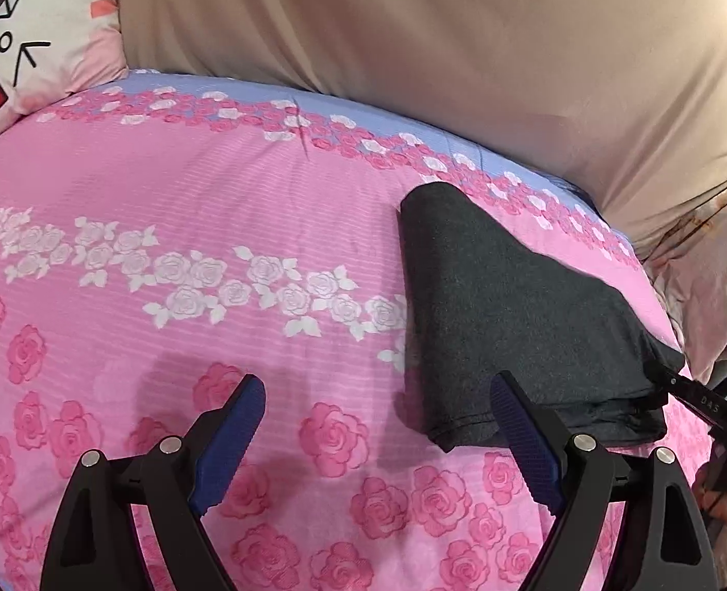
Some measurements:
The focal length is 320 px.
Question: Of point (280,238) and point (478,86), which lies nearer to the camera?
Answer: point (280,238)

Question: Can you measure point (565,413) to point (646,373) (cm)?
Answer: 13.2

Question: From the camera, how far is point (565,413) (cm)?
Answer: 18.4

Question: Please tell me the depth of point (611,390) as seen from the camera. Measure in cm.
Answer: 18.1

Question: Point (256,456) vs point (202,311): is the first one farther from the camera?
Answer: nope

